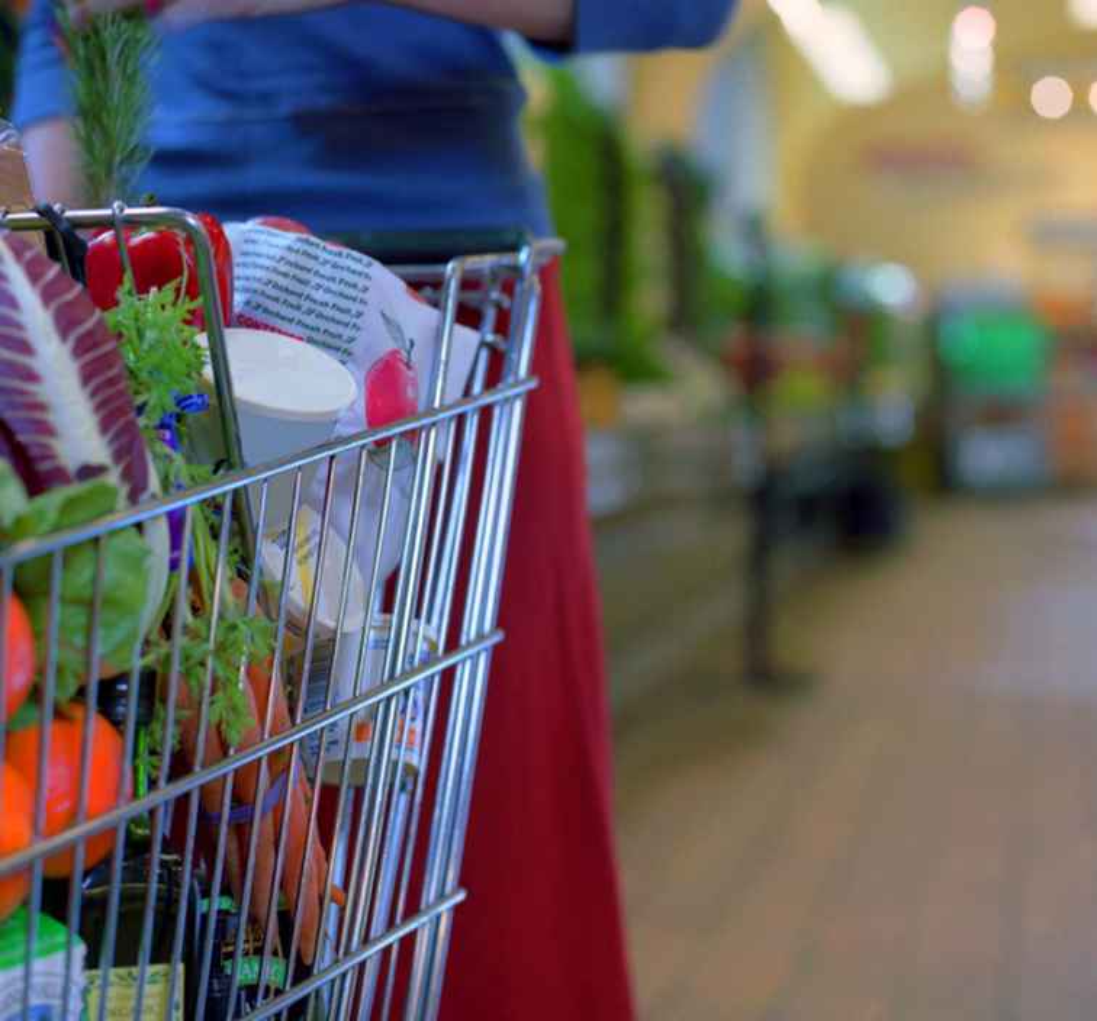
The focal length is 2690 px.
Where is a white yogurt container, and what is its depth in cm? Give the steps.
Position in the image: (283, 405)
Endpoints: (277, 334), (285, 524)
Span in pixels = √((285 − 277)² + (524 − 334)²) = 190 px
True span ≈ 11.3 cm
Distance from the camera = focal length × true span ÷ span in pixels = 2690 × 11.3 ÷ 190 = 160.0 cm
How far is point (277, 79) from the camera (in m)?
2.210
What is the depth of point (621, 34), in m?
2.087
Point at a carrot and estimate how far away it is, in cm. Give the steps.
Position in the image: (298, 831)
Endpoints: (269, 669), (312, 959)
Span in pixels = √((312 − 269)² + (959 − 669)²) = 293 px
True span ≈ 17.8 cm
Distance from the camera = focal length × true span ÷ span in pixels = 2690 × 17.8 ÷ 293 = 163.4 cm
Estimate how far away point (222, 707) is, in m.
1.506
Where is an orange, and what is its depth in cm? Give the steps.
Position in the image: (70, 779)
Endpoints: (64, 708), (86, 867)
Span in pixels = √((86 − 64)² + (867 − 708)²) = 161 px
True span ≈ 8.5 cm
Distance from the camera = focal length × true span ÷ span in pixels = 2690 × 8.5 ÷ 161 = 142.0 cm
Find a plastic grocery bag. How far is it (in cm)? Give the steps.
Position in the image: (369, 351)
Endpoints: (311, 235), (398, 563)
Span in pixels = √((398 − 311)² + (563 − 235)²) = 339 px
True span ≈ 21.9 cm
Distance from the camera = focal length × true span ÷ span in pixels = 2690 × 21.9 ÷ 339 = 173.8 cm
